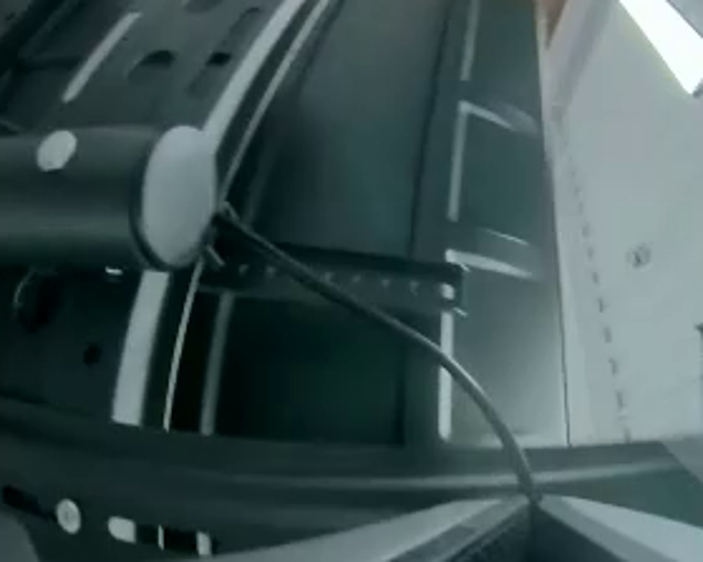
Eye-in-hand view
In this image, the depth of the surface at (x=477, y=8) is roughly 39.8 cm.
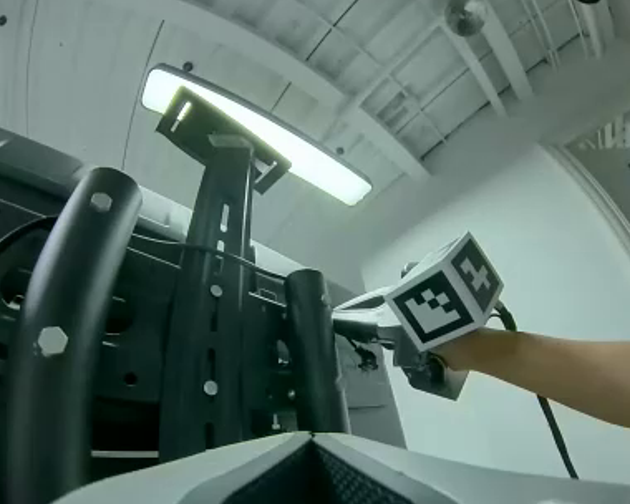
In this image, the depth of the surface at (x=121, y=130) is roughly 124.4 cm.
